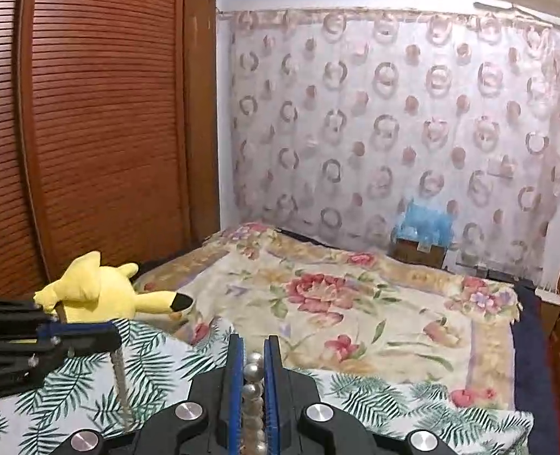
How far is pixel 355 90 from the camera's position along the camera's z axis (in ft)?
6.242

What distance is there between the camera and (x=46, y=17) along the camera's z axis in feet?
2.289

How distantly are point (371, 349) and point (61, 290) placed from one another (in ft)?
2.819

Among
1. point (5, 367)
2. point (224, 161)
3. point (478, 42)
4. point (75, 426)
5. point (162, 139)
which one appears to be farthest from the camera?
point (224, 161)

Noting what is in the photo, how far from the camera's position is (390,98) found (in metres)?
1.828

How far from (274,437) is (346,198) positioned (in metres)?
2.124

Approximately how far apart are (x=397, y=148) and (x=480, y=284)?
0.991 m

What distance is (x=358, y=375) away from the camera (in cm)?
78.8

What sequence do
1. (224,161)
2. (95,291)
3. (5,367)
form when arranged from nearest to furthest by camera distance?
(5,367) → (95,291) → (224,161)

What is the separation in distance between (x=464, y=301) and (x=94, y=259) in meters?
1.264

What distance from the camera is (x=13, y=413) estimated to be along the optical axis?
1.005 ft

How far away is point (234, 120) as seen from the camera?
92.00 inches

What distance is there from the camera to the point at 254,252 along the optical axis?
56.97 inches

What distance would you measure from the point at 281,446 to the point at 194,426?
22mm

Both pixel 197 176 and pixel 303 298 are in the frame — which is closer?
pixel 303 298

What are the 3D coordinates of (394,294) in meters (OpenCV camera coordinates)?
(0.429, 0.241, 1.181)

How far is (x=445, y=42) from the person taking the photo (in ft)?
5.131

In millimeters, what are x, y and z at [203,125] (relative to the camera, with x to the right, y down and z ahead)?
(-518, -714, 2208)

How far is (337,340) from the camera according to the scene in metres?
0.934

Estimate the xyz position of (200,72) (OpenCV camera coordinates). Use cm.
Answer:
(-52.0, -107.7, 208.2)

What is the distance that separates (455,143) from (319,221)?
1043 millimetres

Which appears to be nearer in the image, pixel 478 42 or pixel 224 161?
pixel 478 42

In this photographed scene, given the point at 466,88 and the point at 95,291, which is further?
the point at 466,88
